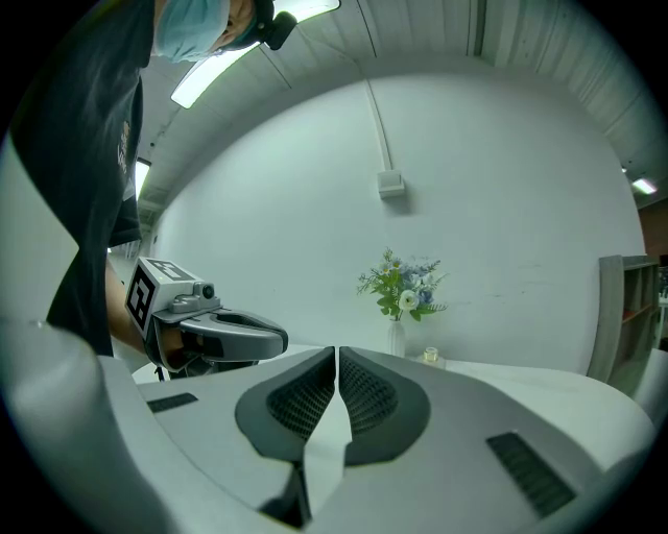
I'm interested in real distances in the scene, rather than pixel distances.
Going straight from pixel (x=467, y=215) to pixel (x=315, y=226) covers 0.585 meters.
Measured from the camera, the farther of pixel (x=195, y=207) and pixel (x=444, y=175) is pixel (x=195, y=207).
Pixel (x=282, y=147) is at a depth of 0.801 meters.
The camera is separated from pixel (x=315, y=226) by 0.656 meters.
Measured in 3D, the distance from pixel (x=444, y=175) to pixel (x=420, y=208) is 0.173 meters.
